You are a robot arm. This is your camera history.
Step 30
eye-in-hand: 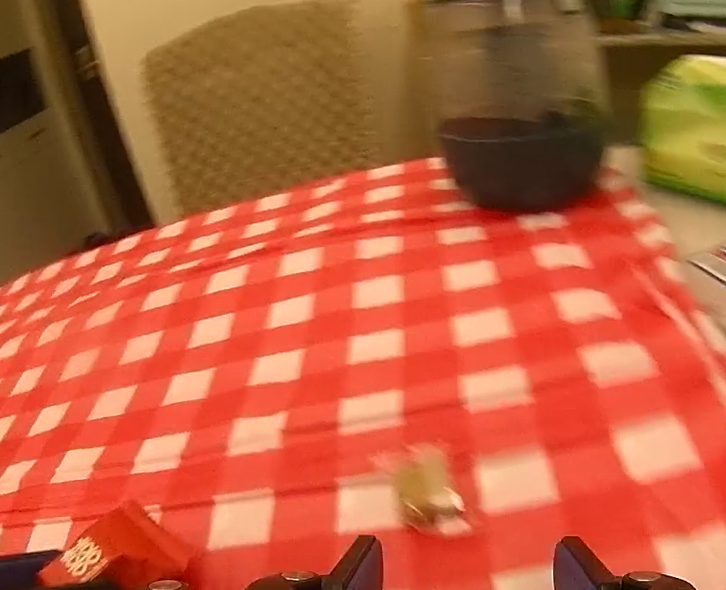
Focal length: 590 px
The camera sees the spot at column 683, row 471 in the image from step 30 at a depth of 18.8 centimeters.
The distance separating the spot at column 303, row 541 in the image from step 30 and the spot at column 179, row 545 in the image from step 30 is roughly 4.9 centimeters.
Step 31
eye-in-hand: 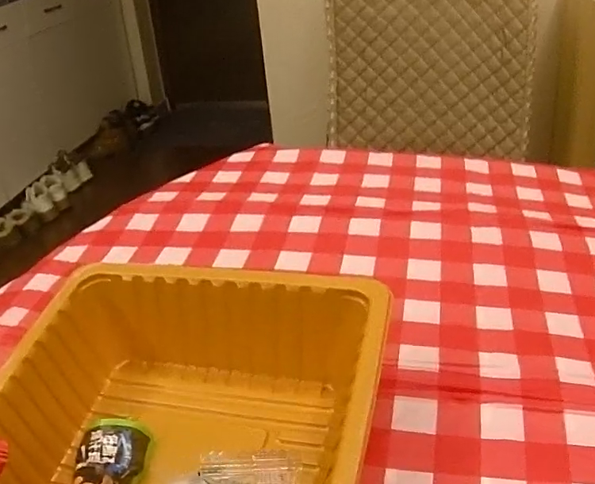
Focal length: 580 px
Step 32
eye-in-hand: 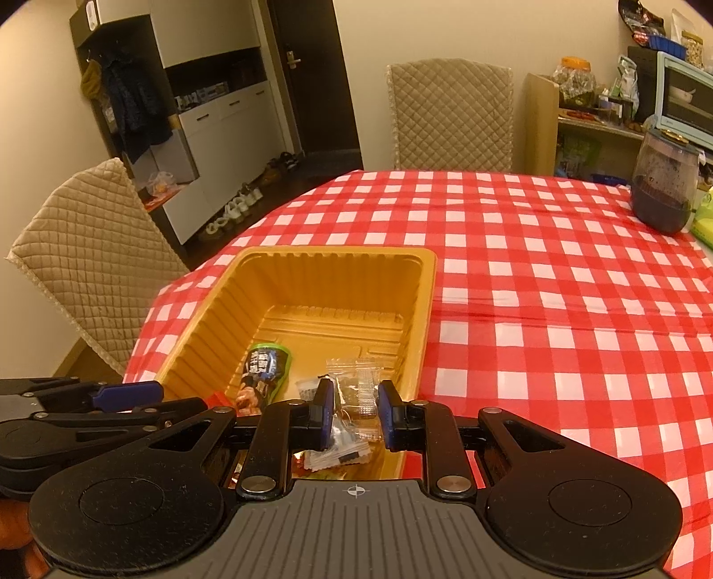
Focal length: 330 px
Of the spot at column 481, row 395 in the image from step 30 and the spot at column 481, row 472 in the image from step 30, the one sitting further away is the spot at column 481, row 395 in the image from step 30.
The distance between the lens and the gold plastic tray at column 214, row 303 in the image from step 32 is 31.1 centimeters.
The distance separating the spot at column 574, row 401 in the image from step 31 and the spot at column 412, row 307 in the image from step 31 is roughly 14.3 centimeters.
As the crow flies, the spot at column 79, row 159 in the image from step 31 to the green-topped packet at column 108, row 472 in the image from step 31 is 254.3 centimeters.
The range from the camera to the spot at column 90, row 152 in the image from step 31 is 274.0 centimeters.
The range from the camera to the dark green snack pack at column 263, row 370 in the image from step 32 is 29.8 centimeters.
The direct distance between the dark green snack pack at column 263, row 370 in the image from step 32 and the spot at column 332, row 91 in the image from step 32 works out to 305.9 centimeters.
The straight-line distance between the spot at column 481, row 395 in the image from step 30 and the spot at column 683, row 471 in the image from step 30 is 9.5 centimeters.
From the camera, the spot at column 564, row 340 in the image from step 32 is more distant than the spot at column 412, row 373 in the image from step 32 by 6.5 centimeters.
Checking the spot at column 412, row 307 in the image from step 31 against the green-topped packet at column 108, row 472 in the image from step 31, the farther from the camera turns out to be the spot at column 412, row 307 in the image from step 31.
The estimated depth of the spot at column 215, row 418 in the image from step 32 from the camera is 8.4 centimeters.
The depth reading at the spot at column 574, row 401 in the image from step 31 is 34.7 centimeters.
